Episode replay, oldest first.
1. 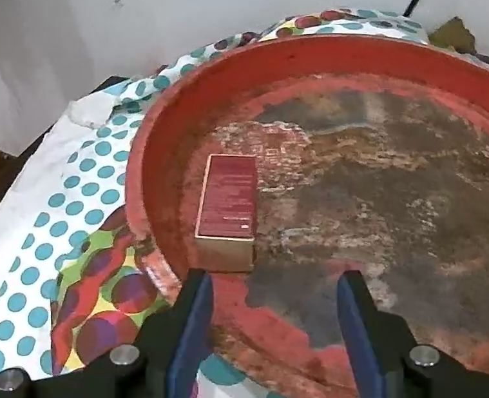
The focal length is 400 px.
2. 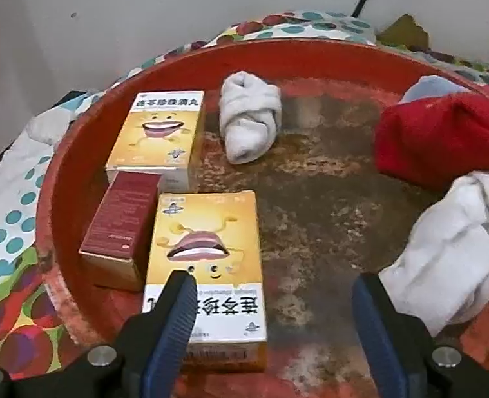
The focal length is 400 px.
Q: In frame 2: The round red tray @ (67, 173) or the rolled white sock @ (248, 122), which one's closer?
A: The round red tray.
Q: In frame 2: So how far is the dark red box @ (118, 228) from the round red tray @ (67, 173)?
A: ~59 mm.
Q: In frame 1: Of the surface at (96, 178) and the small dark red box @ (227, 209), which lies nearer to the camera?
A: The small dark red box @ (227, 209).
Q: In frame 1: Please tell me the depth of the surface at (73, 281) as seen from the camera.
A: ~219 mm.
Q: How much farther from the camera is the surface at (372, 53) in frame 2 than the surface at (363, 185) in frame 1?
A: 68 mm.
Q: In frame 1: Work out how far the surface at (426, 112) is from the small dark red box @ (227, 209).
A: ~211 mm.
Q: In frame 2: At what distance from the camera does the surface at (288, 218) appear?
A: ~229 mm.
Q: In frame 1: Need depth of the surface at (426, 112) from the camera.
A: ~305 mm.
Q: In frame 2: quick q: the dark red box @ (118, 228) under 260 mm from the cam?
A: Yes.
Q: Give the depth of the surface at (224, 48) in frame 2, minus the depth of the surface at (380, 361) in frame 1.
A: 240 mm.
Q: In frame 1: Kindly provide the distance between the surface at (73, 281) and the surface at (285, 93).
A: ~222 mm.
